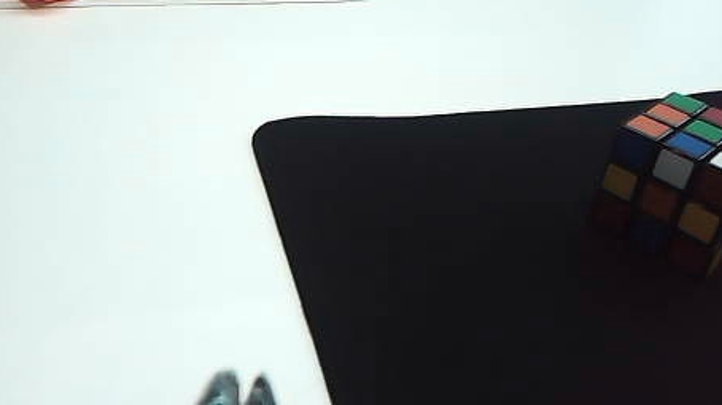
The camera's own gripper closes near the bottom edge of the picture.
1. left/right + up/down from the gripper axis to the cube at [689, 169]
17.5 centimeters to the right, then 9.9 centimeters down
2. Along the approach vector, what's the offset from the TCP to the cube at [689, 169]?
about 20.8 centimeters
